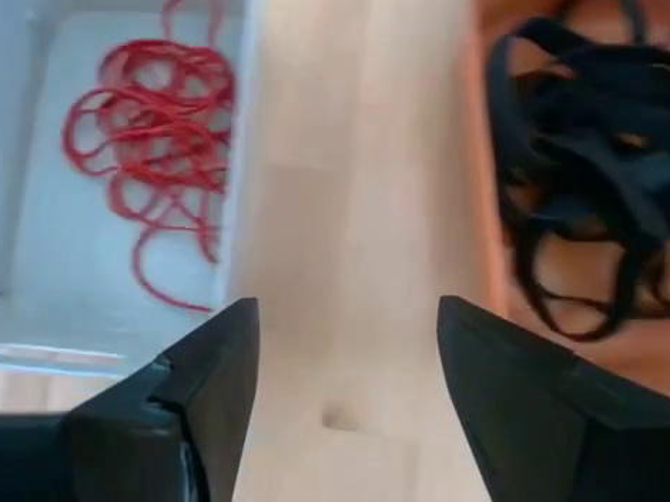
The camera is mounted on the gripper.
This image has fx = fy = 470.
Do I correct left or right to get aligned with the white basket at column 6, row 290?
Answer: Left
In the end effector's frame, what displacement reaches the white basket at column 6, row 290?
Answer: Left: 160 mm, then down: 50 mm, then forward: 117 mm
